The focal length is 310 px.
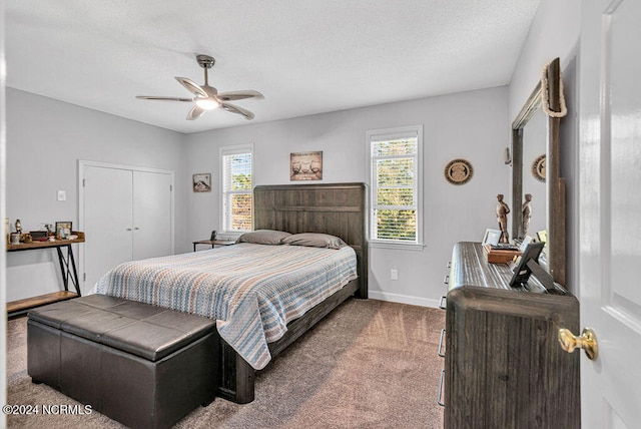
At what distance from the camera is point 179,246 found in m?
5.58

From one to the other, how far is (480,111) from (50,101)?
5150mm

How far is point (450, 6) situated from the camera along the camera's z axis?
2.05 meters

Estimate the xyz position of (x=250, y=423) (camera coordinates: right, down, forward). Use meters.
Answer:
(-0.40, 1.21, 1.78)

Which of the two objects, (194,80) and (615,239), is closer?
(615,239)

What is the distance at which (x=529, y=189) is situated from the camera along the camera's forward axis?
7.11 feet

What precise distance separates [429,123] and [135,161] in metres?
4.35

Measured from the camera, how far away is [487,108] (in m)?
3.45

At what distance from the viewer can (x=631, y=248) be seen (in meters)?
0.56

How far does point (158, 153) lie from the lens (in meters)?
5.14

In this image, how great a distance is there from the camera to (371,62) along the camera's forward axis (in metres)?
2.85

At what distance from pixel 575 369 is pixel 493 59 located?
2678mm

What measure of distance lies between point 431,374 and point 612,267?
2001 millimetres

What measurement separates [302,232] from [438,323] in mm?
2124

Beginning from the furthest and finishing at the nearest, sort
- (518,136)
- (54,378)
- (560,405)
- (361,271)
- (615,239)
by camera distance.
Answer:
(361,271) → (518,136) → (54,378) → (560,405) → (615,239)

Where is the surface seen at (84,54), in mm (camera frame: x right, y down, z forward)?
(-2071, -1403, 2684)

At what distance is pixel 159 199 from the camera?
5.19 meters

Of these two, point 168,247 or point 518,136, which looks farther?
point 168,247

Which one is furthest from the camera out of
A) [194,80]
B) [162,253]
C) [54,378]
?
[162,253]

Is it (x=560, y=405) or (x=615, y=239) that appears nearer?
(x=615, y=239)

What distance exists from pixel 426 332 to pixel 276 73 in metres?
3.00

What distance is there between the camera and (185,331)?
1847mm

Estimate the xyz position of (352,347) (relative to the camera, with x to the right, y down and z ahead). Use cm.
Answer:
(28, 118, 271)
